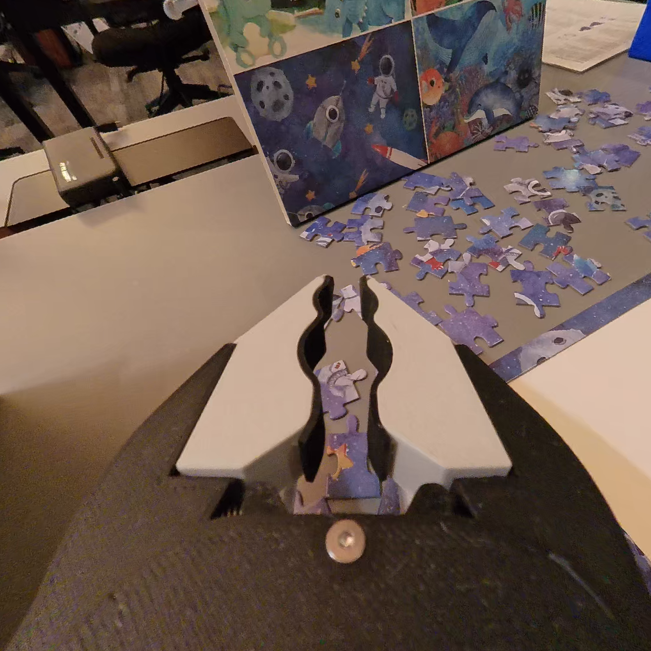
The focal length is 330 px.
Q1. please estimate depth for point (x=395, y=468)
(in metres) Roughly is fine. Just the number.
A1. 0.07

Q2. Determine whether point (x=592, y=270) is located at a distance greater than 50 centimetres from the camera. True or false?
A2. false

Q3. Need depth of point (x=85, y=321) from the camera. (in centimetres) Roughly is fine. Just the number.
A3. 26

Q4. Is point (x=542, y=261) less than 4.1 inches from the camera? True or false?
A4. false

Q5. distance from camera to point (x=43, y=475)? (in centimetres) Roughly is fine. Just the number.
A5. 20

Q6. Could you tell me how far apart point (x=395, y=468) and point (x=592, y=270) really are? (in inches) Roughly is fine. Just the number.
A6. 9

